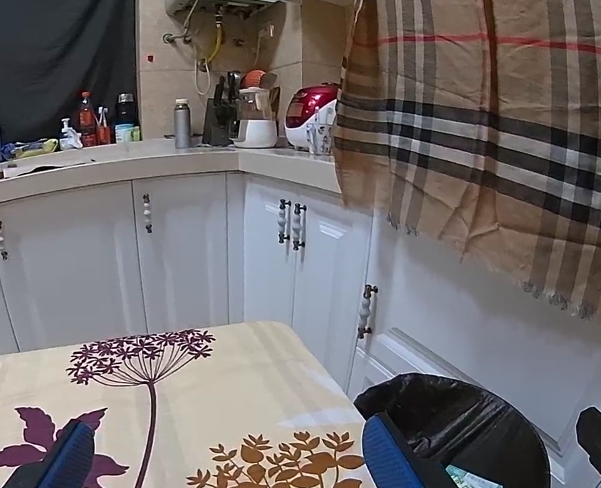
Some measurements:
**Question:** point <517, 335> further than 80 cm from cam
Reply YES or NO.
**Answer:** NO

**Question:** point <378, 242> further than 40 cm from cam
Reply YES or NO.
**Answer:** YES

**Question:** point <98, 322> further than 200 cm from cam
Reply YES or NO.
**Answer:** NO

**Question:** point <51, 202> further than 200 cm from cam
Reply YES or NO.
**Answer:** NO

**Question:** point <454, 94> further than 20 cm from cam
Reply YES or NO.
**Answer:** YES

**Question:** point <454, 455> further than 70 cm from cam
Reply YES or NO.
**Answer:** NO

